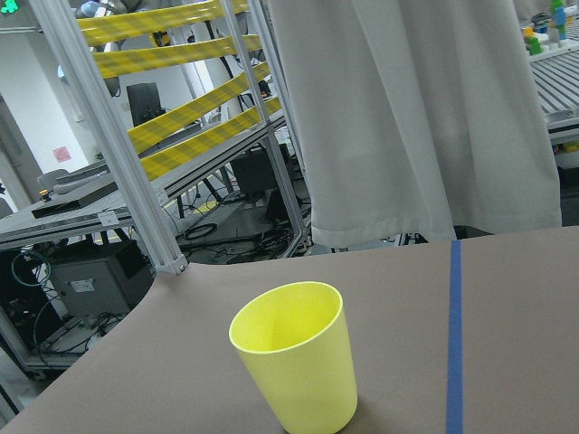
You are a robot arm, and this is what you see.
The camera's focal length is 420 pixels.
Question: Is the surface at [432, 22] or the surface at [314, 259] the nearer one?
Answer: the surface at [314, 259]

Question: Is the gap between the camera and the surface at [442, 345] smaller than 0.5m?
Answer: yes

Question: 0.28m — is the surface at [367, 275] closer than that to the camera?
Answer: no

